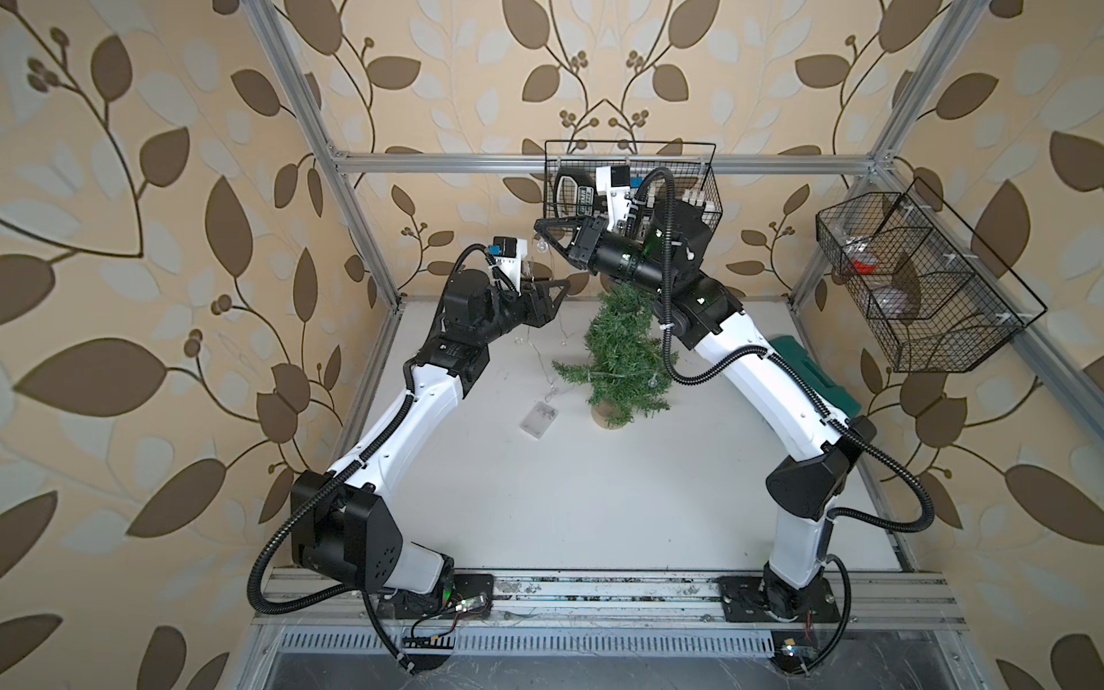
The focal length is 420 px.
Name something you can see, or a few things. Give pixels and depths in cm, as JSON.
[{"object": "red item in basket", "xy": [864, 268], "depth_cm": 83.6}]
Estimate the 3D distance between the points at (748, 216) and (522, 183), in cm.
56.0
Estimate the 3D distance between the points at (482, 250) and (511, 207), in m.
0.396
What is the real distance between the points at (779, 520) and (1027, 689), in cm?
48.2
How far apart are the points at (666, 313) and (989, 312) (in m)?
0.556
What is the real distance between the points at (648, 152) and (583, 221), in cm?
46.8
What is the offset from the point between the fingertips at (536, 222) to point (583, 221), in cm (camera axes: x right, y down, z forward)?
6.6, 0.7, -3.3
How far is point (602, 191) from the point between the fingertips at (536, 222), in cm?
10.3
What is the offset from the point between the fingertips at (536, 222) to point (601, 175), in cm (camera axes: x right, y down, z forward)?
9.0, -5.4, -3.3
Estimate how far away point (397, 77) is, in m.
0.827
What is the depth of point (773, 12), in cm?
74.3
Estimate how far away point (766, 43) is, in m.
0.780
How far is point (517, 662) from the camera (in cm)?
70.2
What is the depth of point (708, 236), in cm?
48.3
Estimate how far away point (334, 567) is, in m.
0.434
